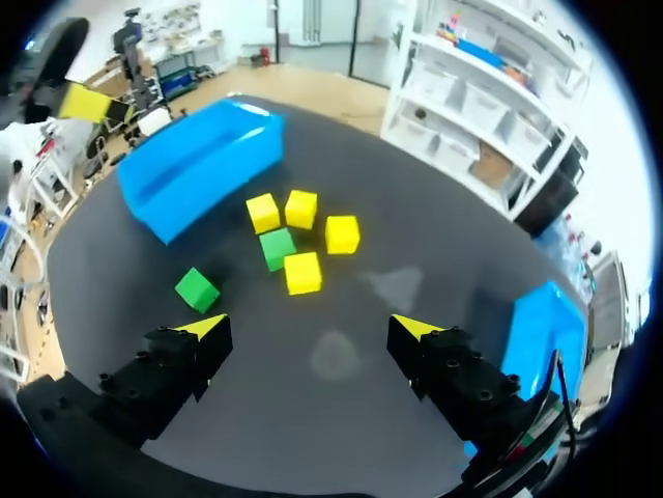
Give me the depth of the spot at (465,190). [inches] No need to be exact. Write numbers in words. twelve inches
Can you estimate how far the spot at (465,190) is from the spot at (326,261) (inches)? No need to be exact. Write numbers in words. eleven inches
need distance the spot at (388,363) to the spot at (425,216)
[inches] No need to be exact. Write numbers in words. eight inches
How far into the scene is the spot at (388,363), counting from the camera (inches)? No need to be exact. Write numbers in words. seven inches
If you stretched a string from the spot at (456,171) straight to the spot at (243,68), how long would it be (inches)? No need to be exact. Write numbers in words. one hundred fifty-eight inches
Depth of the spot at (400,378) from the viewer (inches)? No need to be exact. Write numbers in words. seven inches
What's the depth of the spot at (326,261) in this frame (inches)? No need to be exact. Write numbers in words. nine inches
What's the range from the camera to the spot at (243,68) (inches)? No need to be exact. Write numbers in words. one hundred seventeen inches
